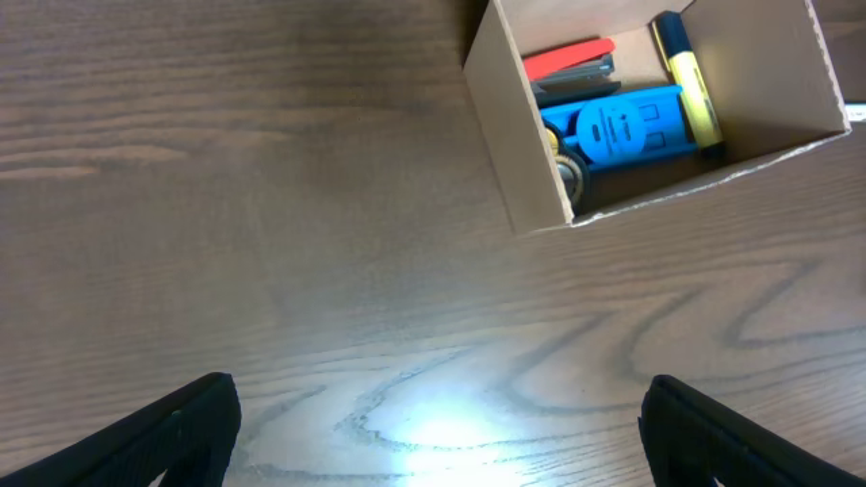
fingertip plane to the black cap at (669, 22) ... 311 mm.
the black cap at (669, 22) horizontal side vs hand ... Right.
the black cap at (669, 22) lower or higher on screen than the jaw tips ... Higher.
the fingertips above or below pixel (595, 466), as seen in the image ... Above.
